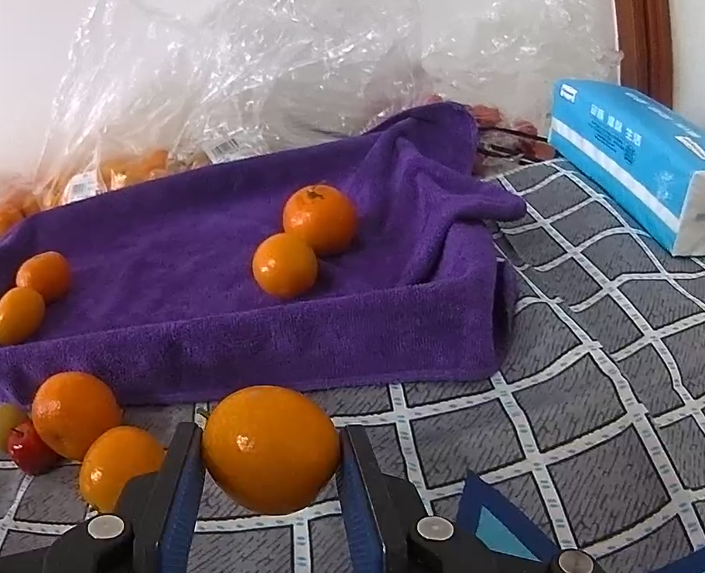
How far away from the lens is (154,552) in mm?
63

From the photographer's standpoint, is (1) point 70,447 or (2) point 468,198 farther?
(2) point 468,198

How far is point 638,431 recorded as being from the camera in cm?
14.0

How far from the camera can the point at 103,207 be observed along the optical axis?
13.81 inches

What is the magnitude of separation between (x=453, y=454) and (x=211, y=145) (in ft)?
1.044

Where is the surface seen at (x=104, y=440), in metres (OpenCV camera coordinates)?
(-0.090, 0.056, 0.151)

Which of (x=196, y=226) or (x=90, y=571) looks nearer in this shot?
(x=90, y=571)

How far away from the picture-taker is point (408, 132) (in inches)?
13.74

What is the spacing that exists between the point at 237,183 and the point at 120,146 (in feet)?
0.495

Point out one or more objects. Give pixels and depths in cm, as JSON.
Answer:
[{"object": "blue tissue pack", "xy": [657, 162], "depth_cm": 22.5}]

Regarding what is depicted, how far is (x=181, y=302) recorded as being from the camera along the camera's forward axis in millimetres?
259

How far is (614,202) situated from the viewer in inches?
10.67

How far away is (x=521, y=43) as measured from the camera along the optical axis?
15.50 inches

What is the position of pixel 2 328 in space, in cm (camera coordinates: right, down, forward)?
(-21.1, 2.3, 23.3)

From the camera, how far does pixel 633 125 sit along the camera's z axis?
243 millimetres

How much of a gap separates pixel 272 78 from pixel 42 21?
312mm

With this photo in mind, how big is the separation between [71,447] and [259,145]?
28.1 centimetres

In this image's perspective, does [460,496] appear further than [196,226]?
No
